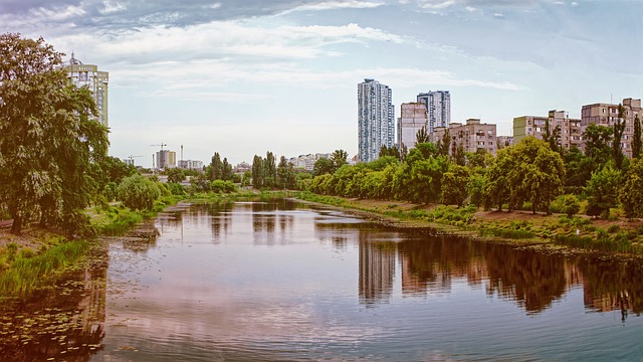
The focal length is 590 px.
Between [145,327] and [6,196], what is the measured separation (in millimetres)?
18465

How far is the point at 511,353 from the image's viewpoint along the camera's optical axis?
17531 millimetres

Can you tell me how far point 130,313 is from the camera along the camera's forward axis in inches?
862

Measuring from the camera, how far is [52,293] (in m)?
25.0

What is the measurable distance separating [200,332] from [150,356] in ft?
9.32

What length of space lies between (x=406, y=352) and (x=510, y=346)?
3440mm

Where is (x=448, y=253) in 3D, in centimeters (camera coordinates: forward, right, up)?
(3972, 858, -492)

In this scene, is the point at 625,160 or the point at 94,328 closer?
the point at 94,328

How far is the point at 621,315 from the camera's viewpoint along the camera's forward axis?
74.8 feet

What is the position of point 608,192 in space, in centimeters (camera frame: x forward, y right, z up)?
(4469, 2178, -88)

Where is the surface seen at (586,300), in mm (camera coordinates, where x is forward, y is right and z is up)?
(25500, 11472, -5159)

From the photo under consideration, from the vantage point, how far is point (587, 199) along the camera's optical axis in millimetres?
52531

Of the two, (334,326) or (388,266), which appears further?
(388,266)

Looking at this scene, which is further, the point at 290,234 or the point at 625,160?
the point at 625,160

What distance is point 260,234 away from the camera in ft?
180

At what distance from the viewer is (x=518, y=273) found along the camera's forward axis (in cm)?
3219

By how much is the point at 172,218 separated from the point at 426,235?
3693 centimetres

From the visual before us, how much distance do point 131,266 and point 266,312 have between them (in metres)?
13.8

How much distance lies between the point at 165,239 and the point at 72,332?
99.4 feet

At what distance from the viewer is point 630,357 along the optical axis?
1748 centimetres

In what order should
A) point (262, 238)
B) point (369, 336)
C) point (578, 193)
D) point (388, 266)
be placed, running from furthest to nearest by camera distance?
point (578, 193) → point (262, 238) → point (388, 266) → point (369, 336)

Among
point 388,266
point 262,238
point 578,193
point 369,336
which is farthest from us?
point 578,193

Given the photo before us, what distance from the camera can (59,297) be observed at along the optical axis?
79.6 feet
